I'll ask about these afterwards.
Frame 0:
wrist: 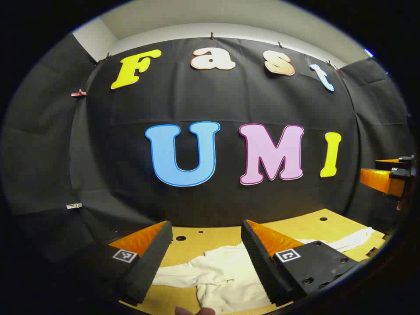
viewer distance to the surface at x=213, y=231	672 millimetres.
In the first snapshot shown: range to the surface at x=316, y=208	671 millimetres.
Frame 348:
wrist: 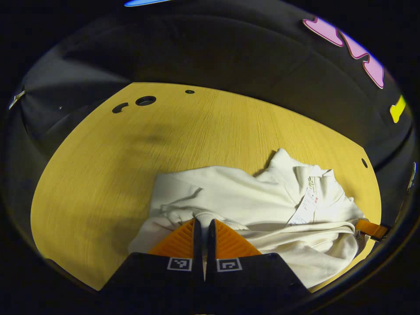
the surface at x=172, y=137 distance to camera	246 millimetres.
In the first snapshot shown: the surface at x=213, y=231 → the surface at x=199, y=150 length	507 millimetres.
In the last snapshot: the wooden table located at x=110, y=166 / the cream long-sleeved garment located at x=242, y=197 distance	217 millimetres.
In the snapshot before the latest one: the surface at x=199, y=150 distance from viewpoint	606 millimetres.
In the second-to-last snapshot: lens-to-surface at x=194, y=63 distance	586 millimetres.
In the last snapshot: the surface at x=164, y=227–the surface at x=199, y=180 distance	86 millimetres.
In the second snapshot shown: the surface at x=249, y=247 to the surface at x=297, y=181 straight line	184 millimetres.
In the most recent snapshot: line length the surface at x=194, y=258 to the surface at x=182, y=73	440 millimetres.
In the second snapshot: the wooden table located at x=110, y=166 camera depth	193 millimetres.
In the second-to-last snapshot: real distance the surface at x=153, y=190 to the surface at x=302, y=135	828 millimetres.
